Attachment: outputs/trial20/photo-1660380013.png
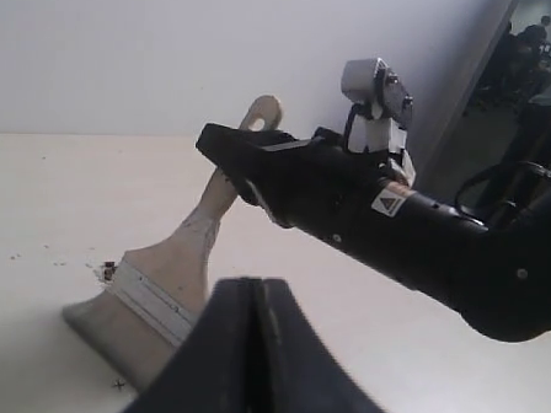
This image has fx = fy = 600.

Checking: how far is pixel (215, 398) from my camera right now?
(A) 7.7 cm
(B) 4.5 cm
(A)

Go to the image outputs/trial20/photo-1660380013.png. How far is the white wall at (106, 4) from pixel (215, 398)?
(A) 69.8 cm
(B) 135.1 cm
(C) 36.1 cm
(A)

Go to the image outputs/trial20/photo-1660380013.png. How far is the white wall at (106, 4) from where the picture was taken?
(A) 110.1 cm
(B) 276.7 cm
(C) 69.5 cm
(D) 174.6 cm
(C)

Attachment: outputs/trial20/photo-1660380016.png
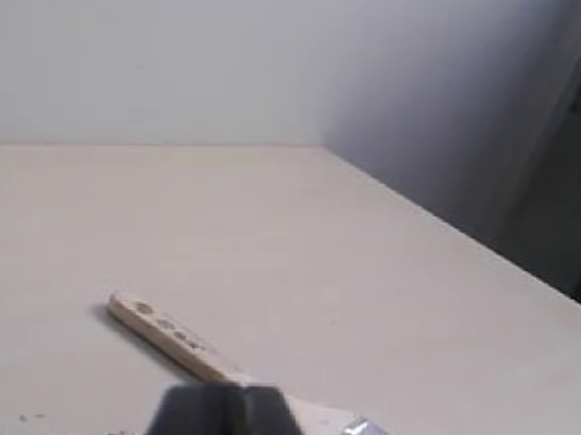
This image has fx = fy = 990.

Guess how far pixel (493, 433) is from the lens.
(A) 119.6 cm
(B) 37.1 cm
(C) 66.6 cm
(C)

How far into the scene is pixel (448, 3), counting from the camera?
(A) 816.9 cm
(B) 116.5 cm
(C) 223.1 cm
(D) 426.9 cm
(B)

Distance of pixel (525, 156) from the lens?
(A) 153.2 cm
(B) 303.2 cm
(A)

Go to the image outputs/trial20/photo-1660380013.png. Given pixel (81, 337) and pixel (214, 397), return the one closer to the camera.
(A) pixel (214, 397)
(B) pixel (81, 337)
(A)

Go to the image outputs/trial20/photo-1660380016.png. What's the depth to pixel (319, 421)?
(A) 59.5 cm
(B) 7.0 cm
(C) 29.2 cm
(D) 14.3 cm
(A)

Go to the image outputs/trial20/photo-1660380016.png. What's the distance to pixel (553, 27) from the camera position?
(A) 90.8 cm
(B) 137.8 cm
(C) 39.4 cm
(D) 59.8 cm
(B)

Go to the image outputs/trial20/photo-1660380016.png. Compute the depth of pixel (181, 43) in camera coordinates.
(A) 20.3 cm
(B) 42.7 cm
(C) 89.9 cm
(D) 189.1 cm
(C)

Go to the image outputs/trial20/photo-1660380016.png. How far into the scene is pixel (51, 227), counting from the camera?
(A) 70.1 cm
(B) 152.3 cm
(A)

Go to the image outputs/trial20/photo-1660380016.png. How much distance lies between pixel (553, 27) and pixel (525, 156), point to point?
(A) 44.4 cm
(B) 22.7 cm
(B)

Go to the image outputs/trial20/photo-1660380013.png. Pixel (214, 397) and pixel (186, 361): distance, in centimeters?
1.0 cm

